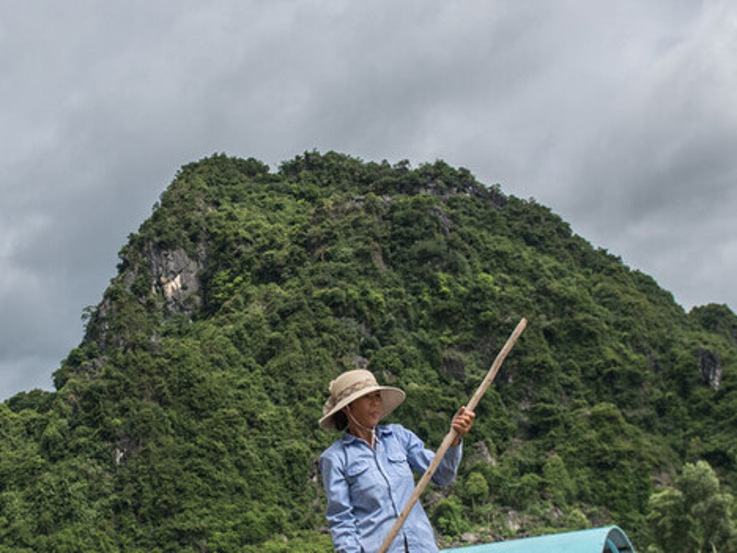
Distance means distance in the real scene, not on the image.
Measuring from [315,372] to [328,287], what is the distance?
566cm

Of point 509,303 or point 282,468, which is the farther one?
point 509,303

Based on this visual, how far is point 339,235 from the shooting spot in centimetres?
5978

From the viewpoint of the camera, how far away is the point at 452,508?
42.5 meters

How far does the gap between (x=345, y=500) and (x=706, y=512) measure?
32448 millimetres

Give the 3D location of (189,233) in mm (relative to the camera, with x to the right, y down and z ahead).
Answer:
(-9700, -2249, 59052)

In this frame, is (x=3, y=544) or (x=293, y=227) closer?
(x=3, y=544)

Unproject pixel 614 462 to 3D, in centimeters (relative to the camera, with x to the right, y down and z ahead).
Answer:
(1072, 824, 4909)

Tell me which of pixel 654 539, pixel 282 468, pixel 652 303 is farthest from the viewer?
pixel 652 303

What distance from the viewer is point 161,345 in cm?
5059

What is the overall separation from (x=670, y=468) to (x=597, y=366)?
26.1 ft

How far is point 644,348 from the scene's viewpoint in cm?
5991

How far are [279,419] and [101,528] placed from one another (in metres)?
9.79

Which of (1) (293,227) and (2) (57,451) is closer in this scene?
(2) (57,451)

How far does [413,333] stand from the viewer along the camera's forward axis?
55953 mm

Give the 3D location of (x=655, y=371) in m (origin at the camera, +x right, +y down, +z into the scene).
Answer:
(14.67, 5.00, 58.32)

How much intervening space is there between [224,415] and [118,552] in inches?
330

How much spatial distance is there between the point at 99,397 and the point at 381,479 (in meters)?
43.6

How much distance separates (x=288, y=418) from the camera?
47.7 metres

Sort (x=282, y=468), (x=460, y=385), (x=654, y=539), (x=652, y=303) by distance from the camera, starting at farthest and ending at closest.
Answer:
(x=652, y=303), (x=460, y=385), (x=282, y=468), (x=654, y=539)

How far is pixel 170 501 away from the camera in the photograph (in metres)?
42.0

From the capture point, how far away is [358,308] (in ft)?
179

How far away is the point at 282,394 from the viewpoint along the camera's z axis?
49.5 m
